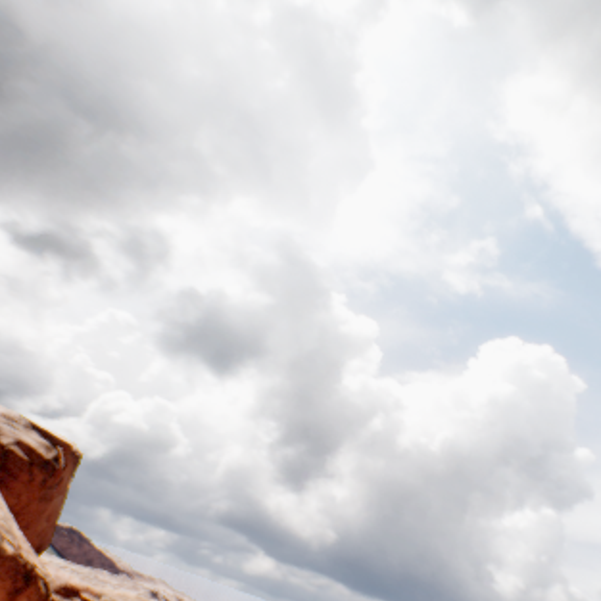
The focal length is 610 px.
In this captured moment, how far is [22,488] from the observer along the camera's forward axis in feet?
125

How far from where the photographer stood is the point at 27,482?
38.4m

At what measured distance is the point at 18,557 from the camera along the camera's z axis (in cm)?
3146

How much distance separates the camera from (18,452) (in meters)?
39.0

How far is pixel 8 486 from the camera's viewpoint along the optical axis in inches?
1486

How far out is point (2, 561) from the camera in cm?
3081

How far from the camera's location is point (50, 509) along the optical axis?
42.6 metres
